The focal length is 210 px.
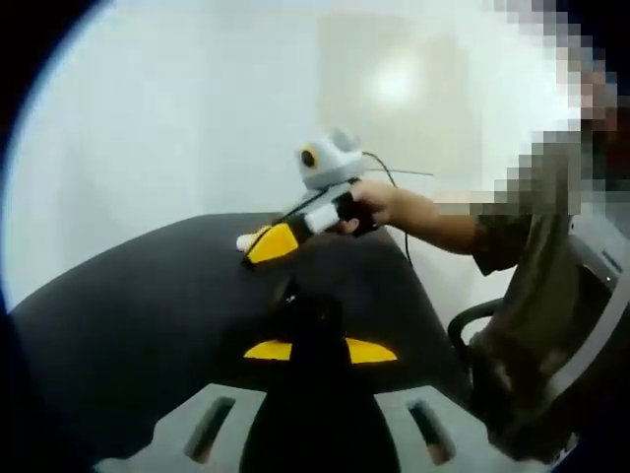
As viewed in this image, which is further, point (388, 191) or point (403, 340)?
point (388, 191)

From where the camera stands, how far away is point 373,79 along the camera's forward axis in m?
0.550

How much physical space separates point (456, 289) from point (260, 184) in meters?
0.887

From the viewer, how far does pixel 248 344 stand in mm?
128

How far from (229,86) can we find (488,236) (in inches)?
37.75

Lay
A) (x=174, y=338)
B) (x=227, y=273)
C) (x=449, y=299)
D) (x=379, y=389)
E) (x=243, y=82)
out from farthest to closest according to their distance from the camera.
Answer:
(x=449, y=299) > (x=243, y=82) > (x=227, y=273) > (x=174, y=338) > (x=379, y=389)

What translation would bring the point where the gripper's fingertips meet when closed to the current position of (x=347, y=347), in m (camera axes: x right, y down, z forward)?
(0.016, 0.003, -0.028)

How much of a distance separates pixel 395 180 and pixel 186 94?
0.882m

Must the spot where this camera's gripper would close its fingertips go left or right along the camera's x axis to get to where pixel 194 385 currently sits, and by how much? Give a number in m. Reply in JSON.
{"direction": "left", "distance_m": 0.075}

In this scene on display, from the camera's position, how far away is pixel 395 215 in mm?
285

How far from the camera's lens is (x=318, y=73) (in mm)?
568

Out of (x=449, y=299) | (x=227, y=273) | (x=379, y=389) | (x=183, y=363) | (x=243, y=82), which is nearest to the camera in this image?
(x=379, y=389)

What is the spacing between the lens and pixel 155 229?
53.7cm

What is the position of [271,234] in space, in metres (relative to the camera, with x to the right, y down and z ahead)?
(-0.048, -0.008, 0.192)

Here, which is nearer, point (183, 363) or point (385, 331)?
point (183, 363)

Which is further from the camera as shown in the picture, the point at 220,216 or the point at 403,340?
the point at 220,216

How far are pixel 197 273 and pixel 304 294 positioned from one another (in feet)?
0.508

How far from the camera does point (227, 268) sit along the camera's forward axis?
259 millimetres

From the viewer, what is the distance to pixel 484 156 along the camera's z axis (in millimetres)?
564

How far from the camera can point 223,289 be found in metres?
0.205

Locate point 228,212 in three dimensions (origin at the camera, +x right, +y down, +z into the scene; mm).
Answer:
(-370, -119, 766)

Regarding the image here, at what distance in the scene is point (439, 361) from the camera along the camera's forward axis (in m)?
0.109

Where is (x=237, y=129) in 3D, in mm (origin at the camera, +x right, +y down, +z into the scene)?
(-321, -429, 664)

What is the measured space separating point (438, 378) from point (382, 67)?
84.4 cm

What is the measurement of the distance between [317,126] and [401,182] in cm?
34.5

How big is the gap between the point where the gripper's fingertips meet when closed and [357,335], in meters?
0.039

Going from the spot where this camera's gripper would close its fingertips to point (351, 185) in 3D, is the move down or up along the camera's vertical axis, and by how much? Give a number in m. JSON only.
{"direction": "up", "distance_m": 0.115}
